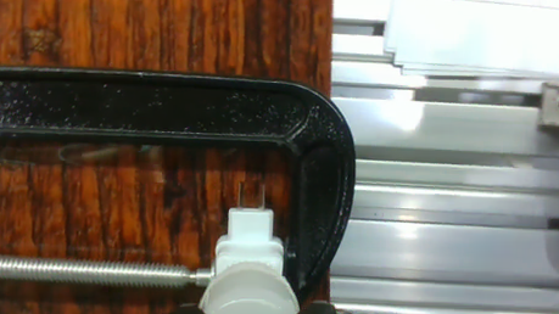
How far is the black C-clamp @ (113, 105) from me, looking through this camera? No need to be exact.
That's 34 cm.
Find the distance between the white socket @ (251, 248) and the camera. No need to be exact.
Depth: 33 cm.
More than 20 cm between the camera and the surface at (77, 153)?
yes
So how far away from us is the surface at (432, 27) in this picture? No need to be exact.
About 35 cm.
